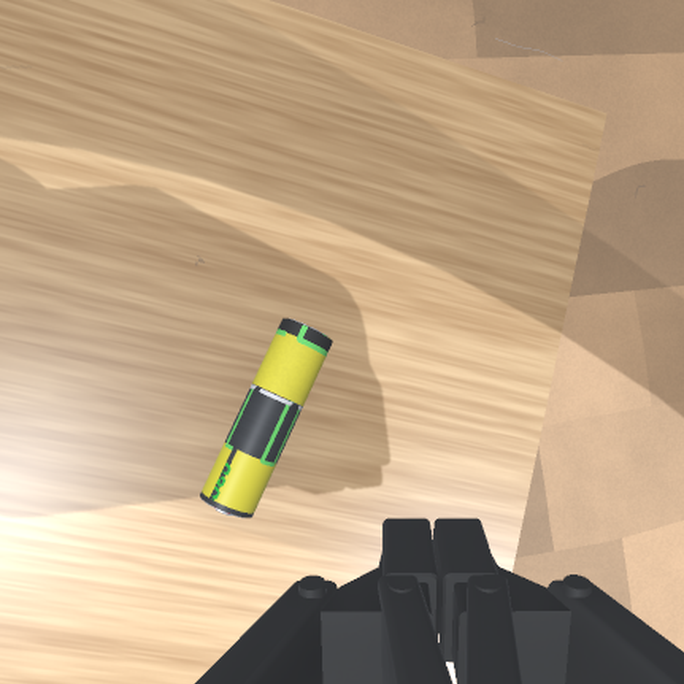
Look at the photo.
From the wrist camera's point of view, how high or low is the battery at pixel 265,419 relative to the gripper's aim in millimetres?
up: 23 millimetres
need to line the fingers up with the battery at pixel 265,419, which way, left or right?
left
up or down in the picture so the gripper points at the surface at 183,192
up
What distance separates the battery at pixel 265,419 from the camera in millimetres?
approximately 150 millimetres
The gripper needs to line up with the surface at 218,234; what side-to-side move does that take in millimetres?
left: 54 millimetres
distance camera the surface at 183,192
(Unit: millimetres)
approximately 160 millimetres
